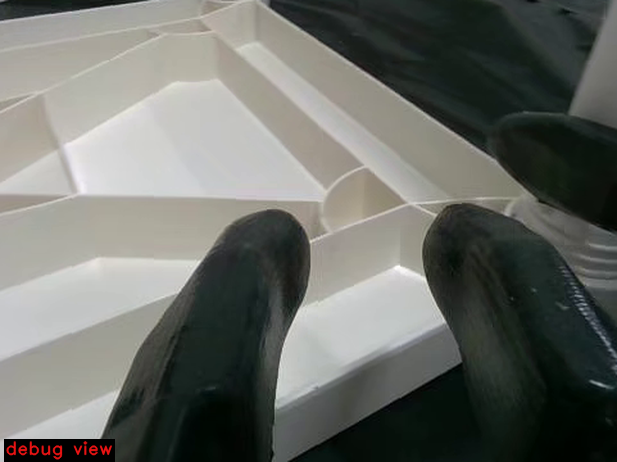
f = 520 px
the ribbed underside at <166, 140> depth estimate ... 262 millimetres
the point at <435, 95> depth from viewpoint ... 301 millimetres
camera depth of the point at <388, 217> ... 179 millimetres
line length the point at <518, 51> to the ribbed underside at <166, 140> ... 246 millimetres
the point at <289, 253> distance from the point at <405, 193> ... 150 millimetres
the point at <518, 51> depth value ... 349 millimetres
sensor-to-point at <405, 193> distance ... 232 millimetres
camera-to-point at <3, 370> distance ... 137 millimetres
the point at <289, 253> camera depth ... 90 millimetres
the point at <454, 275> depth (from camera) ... 85 millimetres
